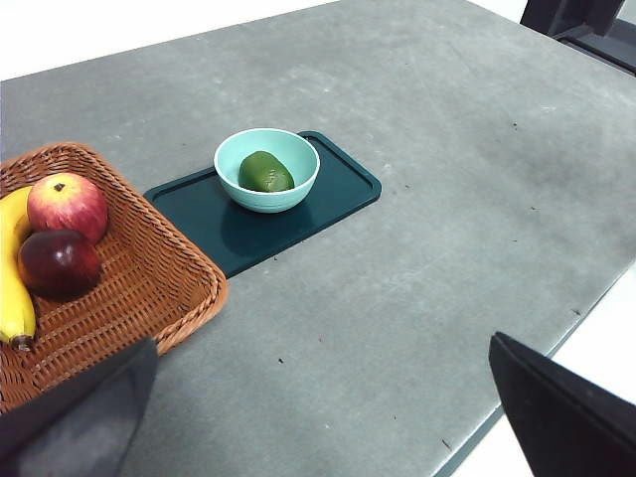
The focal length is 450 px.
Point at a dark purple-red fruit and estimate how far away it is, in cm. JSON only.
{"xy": [59, 262], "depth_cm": 39.4}
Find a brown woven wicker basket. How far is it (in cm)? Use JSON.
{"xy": [150, 288], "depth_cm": 44.7}
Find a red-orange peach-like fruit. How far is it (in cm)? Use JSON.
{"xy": [66, 206], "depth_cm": 42.6}
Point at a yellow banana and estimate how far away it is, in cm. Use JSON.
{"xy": [15, 288], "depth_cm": 39.4}
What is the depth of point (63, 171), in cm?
50.4
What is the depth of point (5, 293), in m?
0.386
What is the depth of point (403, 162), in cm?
64.0
